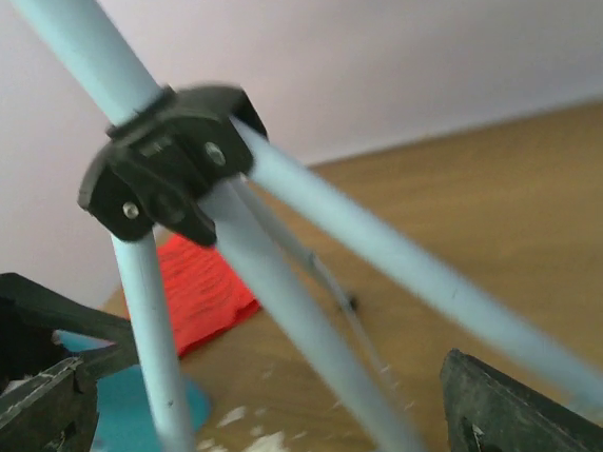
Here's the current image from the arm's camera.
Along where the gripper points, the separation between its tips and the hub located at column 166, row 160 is 0.048 meters.
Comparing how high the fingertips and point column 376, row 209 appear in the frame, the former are lower.
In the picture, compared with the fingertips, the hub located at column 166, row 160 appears higher.
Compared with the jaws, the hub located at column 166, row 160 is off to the left.
